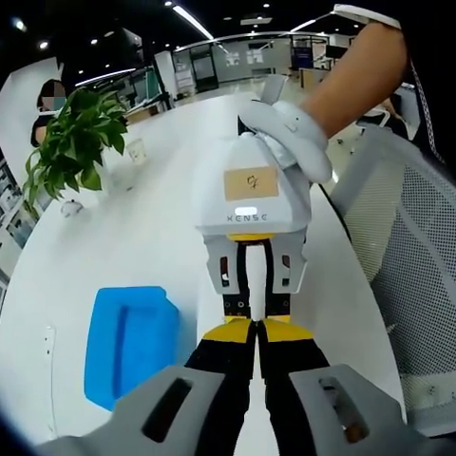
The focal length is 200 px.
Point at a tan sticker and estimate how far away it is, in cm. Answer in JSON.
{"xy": [248, 182], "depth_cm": 9.1}
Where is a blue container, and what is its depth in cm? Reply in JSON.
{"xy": [134, 327], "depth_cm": 22.2}
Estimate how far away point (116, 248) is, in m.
0.335
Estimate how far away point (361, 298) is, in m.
0.222
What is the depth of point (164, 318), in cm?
19.8
